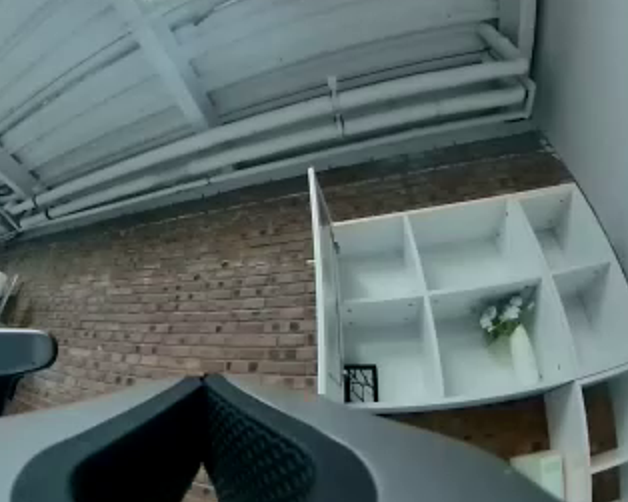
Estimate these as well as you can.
- what depth is pixel (x=31, y=203) at
(1) 0.23 metres (2) 1.68 metres (3) 0.45 metres (4) 0.87 metres
- 2
- Looking at this photo, what's the depth of pixel (x=227, y=119)?
(1) 1.01 metres (2) 1.81 metres
- 2
- please estimate depth for pixel (x=403, y=95)
(1) 0.63 metres (2) 1.38 metres (3) 3.03 metres
- 2
